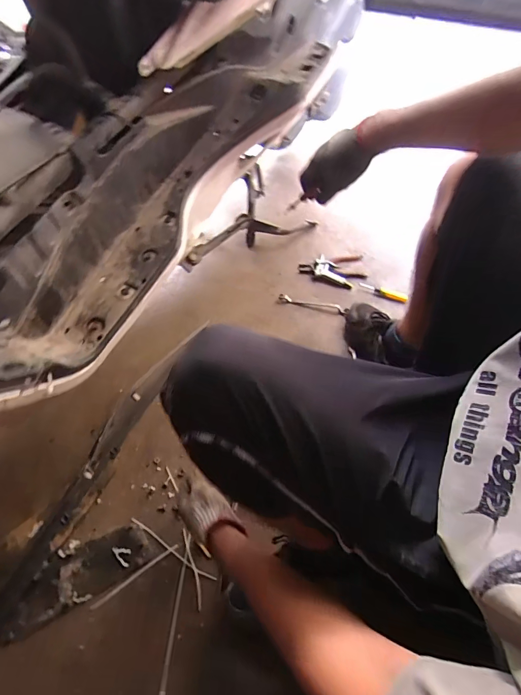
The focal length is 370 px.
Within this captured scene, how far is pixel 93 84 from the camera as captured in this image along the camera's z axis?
61.7 centimetres

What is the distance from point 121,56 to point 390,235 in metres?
0.858

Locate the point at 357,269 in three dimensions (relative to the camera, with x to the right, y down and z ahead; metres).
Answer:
(0.295, -0.239, 1.128)

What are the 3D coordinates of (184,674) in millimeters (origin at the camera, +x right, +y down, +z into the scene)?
(-118, 503, 569)

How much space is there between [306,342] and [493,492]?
2.253 feet

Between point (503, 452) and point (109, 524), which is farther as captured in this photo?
point (109, 524)

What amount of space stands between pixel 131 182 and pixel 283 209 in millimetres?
743

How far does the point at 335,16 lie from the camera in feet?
3.430

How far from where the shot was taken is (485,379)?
0.350 m

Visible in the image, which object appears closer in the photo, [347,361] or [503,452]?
[503,452]

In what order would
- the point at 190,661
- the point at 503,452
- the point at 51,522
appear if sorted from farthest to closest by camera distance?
the point at 51,522 → the point at 190,661 → the point at 503,452

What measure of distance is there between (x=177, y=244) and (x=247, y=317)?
36.8 centimetres

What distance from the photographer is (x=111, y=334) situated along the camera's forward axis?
58.9 cm

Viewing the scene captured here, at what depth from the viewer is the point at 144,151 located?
0.647 m

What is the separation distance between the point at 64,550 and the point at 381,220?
118.7 centimetres

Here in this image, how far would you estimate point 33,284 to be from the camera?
0.553 m

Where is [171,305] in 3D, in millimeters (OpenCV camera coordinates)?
(-243, -114, 1009)

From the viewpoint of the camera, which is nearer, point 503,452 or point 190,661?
point 503,452

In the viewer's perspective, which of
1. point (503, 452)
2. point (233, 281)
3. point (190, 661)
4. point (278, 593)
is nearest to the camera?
point (503, 452)

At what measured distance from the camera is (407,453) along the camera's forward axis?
39.1cm

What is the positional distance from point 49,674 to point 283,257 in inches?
41.41

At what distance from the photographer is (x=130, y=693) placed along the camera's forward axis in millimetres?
559

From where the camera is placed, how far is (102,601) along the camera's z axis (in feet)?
2.054
